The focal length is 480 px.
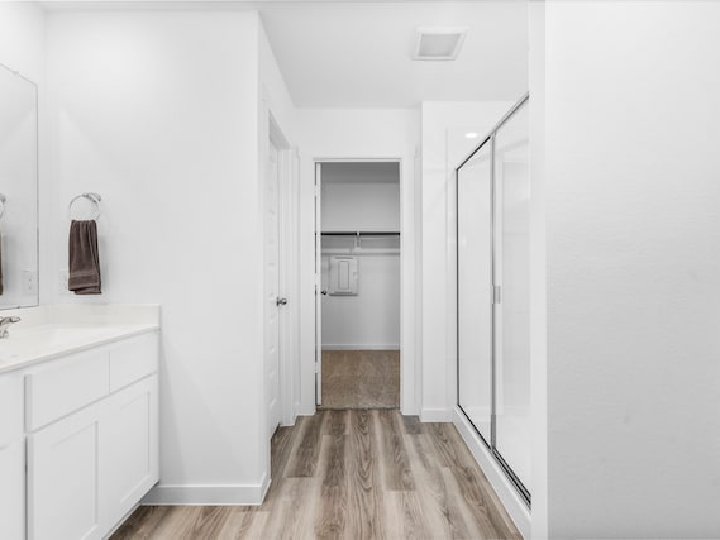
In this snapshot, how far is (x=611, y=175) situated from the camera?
4.26 feet

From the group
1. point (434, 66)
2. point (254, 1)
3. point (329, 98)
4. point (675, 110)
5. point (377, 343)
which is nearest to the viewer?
point (675, 110)

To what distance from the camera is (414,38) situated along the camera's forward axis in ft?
8.72

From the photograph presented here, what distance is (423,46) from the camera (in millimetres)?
2734

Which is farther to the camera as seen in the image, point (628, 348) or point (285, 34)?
point (285, 34)

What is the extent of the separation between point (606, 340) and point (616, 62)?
76cm

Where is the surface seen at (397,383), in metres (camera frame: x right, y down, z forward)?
(0.39, 1.16, 4.84)

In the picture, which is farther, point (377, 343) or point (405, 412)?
point (377, 343)

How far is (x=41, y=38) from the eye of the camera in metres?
2.29

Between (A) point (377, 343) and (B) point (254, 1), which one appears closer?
(B) point (254, 1)

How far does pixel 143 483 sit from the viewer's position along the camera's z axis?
6.98 feet

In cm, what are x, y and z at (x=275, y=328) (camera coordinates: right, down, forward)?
(-60, 41, 336)

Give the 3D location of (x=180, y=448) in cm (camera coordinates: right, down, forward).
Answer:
(-88, 87, 232)

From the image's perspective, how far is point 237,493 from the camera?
7.61 ft

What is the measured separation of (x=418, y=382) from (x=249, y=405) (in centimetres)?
177

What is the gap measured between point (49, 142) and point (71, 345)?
118 cm

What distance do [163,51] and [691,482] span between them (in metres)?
2.70

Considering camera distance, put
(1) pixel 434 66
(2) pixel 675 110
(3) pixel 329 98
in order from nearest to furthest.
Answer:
(2) pixel 675 110 → (1) pixel 434 66 → (3) pixel 329 98

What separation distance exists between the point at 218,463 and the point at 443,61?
2633mm

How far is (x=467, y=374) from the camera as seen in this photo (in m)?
3.33

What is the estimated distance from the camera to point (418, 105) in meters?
3.76

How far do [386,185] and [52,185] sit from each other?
4.98 meters

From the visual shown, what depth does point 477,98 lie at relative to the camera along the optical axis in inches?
143
